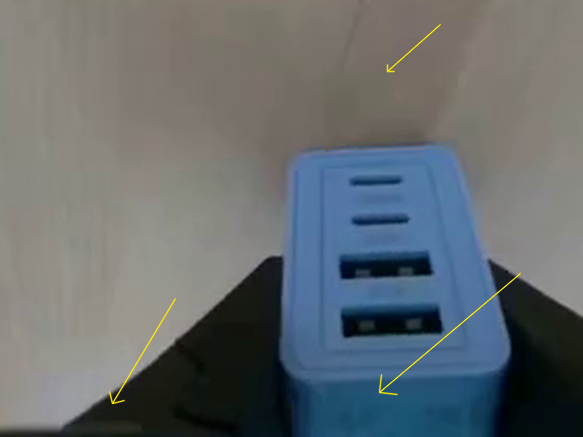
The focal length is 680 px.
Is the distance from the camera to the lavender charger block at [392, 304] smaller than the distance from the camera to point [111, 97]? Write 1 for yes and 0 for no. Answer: 1
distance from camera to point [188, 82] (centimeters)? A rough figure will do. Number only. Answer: 10
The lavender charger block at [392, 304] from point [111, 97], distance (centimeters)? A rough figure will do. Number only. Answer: 5
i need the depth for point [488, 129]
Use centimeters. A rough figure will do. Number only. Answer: 11
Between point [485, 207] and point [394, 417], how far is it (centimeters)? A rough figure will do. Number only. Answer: 5
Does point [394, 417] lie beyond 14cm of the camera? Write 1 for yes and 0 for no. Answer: 0
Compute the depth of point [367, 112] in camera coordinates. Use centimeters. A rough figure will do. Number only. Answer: 10
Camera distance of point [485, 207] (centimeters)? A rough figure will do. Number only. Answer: 12
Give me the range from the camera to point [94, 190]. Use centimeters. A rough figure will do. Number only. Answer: 11
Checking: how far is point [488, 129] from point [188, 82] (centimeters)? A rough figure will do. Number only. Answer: 5
